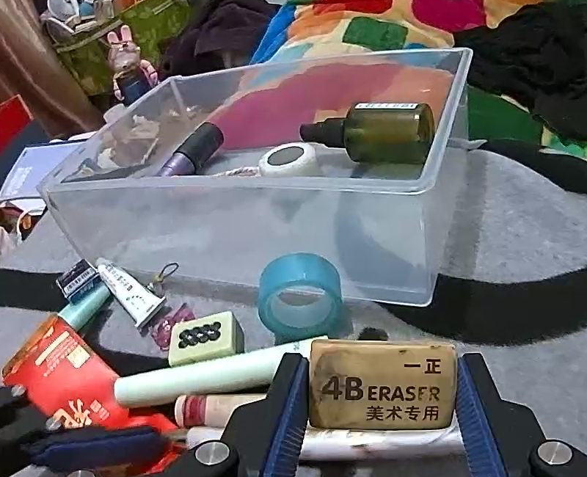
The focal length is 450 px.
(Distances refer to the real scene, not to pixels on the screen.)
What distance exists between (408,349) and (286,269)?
0.095 meters

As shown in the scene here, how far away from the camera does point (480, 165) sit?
26.8cm

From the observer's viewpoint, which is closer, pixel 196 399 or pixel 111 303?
pixel 196 399

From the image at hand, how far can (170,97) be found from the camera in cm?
37.5

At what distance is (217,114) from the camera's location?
0.378m

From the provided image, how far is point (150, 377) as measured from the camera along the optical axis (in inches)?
7.66

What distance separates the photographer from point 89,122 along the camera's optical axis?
6.176ft

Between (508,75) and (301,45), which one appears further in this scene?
(301,45)

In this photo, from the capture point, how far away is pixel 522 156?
0.255 meters

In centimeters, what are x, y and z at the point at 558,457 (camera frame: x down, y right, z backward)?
(4.0, 4.7, -6.5)

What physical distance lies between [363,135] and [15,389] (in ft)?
0.822

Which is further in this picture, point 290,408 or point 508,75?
point 508,75

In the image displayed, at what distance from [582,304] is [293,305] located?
0.441ft

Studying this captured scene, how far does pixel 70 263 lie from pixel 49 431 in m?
0.202

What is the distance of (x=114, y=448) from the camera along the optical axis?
0.541 ft

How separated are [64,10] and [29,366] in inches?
81.31

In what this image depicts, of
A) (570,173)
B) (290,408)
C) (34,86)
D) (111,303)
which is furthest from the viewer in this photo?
(34,86)

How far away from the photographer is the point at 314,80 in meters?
0.318

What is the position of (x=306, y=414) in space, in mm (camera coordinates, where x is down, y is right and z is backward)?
(44, 2, -109)

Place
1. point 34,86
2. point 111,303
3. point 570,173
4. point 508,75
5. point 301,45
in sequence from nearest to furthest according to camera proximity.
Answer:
point 570,173
point 111,303
point 508,75
point 301,45
point 34,86

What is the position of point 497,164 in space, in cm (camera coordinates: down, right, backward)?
(-4.7, 12.5, -25.9)

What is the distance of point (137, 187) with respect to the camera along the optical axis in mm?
228

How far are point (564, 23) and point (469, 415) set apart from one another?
707 mm
